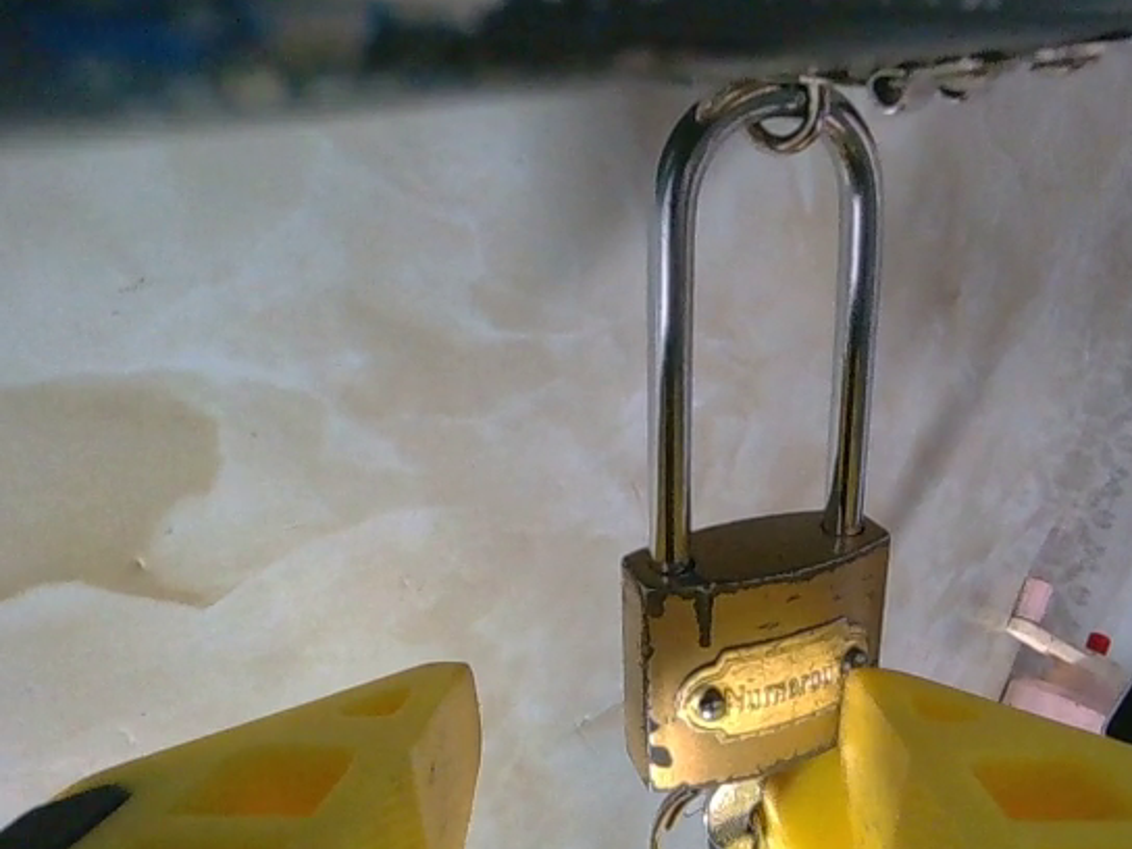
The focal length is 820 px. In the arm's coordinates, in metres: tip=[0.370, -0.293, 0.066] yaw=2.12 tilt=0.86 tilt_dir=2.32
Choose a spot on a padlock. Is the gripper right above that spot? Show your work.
Padlock: at (752, 614)
Where the gripper would land: (659, 707)
Gap right in the picture ≈ 0.009 m
Gap up in the picture ≈ 0.010 m
Picture right, in the arm's axes = (cos(yaw), sin(yaw)) = (cos(2.12), sin(2.12)) = (-0.522, 0.853)
Picture up, in the arm's axes = (-sin(yaw), cos(yaw)) = (-0.853, -0.522)
Move = gap right · picture right + gap up · picture up = 0.009 · (-0.522, 0.853) + 0.010 · (-0.853, -0.522) = (-0.013, 0.002) m
Goal = tip + move = (0.370, -0.293) + (-0.013, 0.002) = (0.357, -0.291) m
Distance to move = √((-0.013)² + 0.002²) = 0.013 m
Lined up (within 0.02 m)? 0.013 < 0.02, so yes
